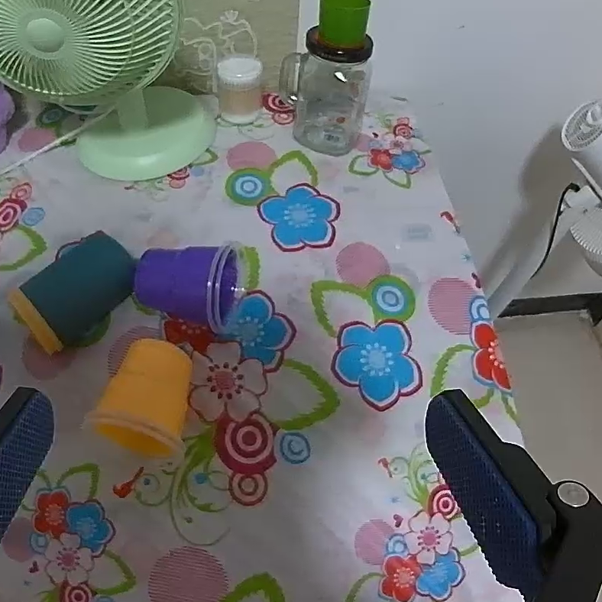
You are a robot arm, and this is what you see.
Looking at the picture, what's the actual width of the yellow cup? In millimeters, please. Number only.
60
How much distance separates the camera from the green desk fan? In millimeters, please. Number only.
319
